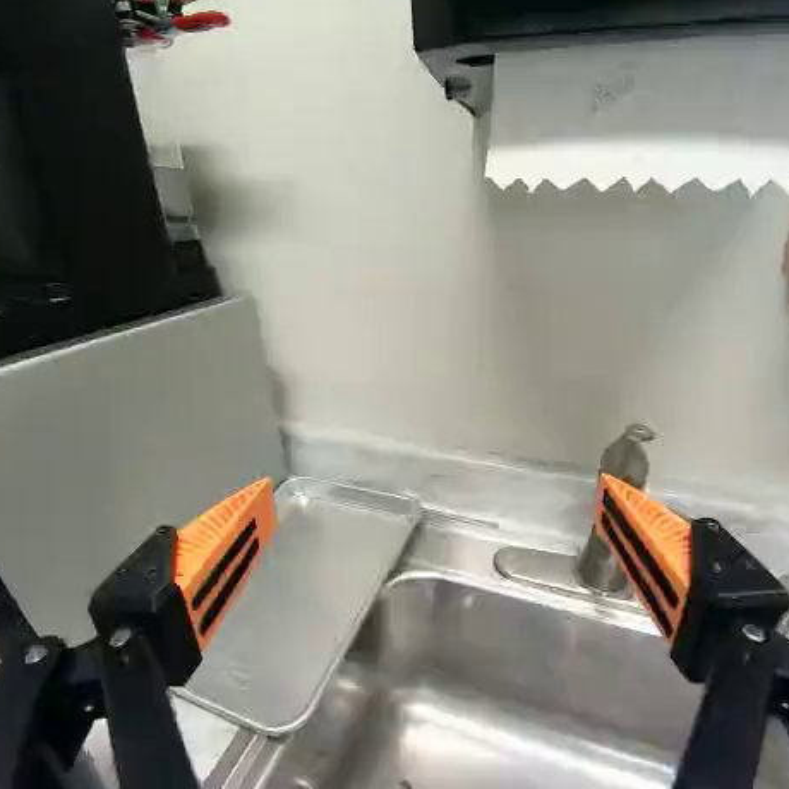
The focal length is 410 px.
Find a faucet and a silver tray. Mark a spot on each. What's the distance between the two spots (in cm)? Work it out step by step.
Faucet: pixel (626, 458), depth ≈ 42.3 cm
Silver tray: pixel (318, 594), depth ≈ 49.4 cm
Gap in the image plane ≈ 38.1 cm
Depth gap = 49.4 − 42.3 = 7.1 cm
Straight-line distance = √(gap in the image plane² + depth gap²) = √(38.1² + 7.1²) = 38.8 cm
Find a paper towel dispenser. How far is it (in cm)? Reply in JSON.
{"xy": [640, 4], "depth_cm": 21.1}
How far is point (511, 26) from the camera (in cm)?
23.3
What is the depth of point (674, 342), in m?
0.468
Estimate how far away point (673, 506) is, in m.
0.524
